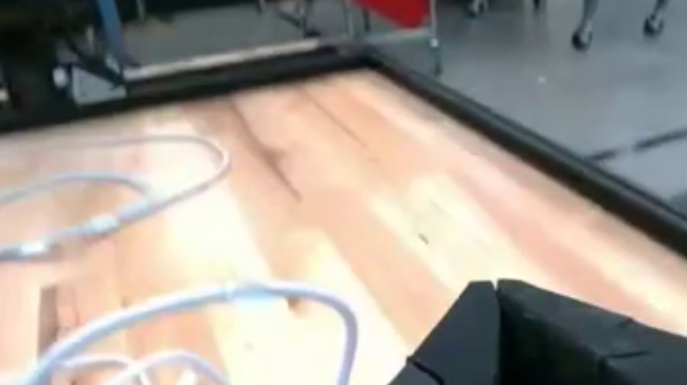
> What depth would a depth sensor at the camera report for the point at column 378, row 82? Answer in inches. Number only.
28.5
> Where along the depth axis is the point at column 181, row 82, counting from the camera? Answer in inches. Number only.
29.1
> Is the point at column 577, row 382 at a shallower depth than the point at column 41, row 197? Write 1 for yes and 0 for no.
1
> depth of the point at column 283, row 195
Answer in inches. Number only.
19.6
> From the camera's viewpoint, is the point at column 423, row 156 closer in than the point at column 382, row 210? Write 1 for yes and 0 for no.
0
